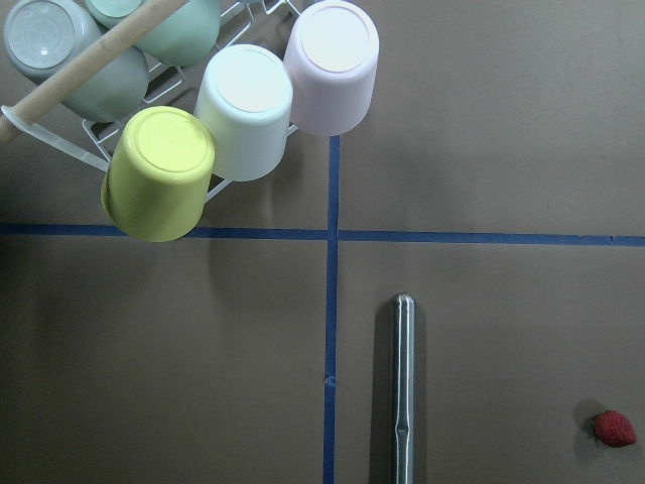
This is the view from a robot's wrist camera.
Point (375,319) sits 43.7 centimetres from the camera.
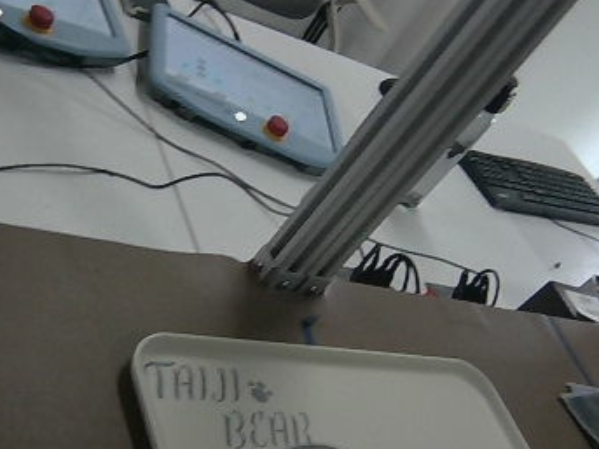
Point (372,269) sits 87.7 centimetres from the camera.
